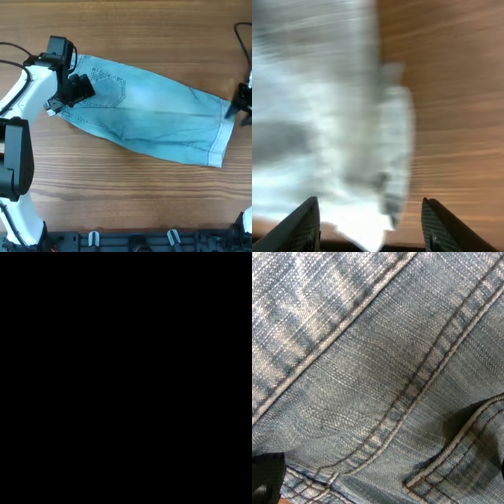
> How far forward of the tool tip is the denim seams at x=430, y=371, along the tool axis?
1.2cm.
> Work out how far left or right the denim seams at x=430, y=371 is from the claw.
Right by 1.4cm.
